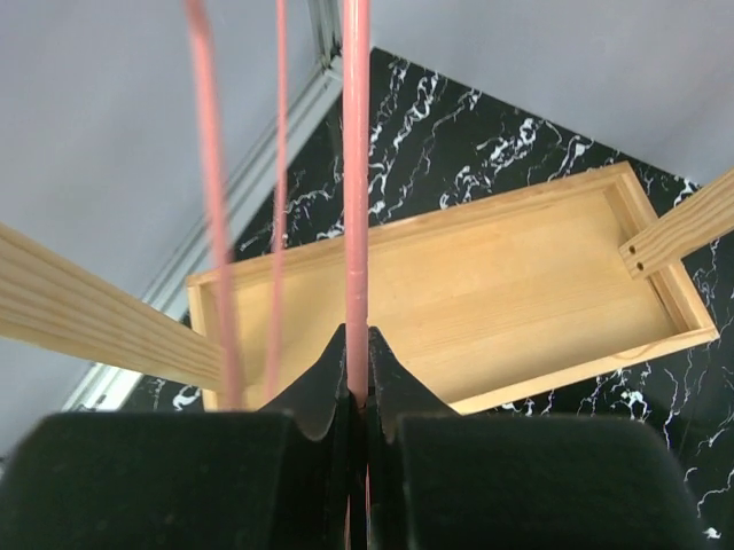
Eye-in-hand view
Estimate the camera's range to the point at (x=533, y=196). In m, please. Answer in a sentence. Measured from the camera, the point at (x=533, y=196) is 0.554 m away.
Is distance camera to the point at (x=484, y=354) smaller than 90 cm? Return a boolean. True
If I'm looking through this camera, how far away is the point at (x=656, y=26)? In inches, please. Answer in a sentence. The range from the camera to the point at (x=656, y=26) is 18.4 in.
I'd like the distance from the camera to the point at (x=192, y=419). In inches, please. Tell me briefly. The point at (x=192, y=419) sits 1.3 in from the camera.
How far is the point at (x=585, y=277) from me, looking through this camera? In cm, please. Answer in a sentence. Seen from the camera, the point at (x=585, y=277) lies at a depth of 56.3 cm.
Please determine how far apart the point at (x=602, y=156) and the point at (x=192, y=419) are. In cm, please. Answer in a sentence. The direct distance between the point at (x=602, y=156) and the point at (x=192, y=419) works out to 71.0 cm.
